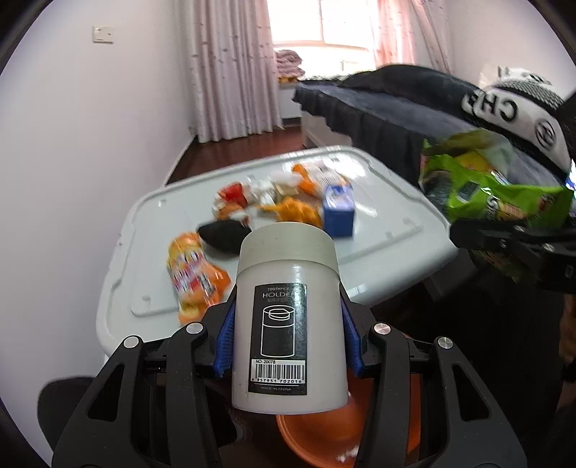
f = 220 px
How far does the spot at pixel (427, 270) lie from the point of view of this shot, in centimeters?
approximately 28.7 cm

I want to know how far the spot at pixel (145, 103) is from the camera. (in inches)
approximately 34.1 in

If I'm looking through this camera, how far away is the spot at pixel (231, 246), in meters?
approximately 0.315 m

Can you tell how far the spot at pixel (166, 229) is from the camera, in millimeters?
approximately 396 mm

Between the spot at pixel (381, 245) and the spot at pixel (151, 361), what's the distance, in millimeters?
approximately 327 mm

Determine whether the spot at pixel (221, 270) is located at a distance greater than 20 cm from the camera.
yes

